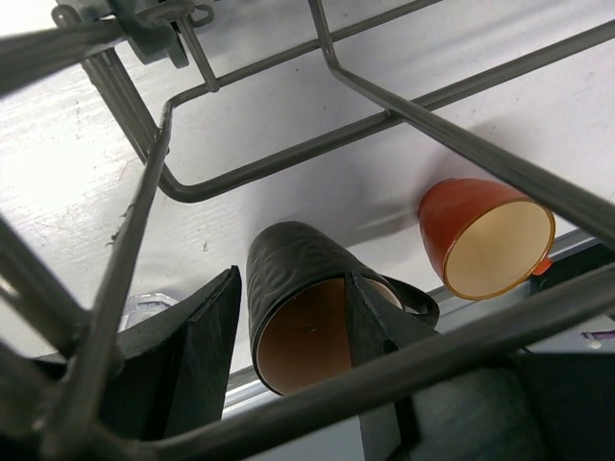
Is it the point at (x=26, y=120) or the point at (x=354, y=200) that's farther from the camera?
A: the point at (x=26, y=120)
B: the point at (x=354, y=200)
B: the point at (x=354, y=200)
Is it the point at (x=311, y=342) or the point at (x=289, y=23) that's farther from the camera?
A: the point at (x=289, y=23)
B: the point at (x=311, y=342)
B: the point at (x=311, y=342)
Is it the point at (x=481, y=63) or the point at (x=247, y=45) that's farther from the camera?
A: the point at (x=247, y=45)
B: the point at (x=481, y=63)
B: the point at (x=481, y=63)
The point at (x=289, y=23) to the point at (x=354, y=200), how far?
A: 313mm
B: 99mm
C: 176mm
B: 99mm
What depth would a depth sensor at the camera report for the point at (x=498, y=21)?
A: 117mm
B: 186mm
B: 186mm
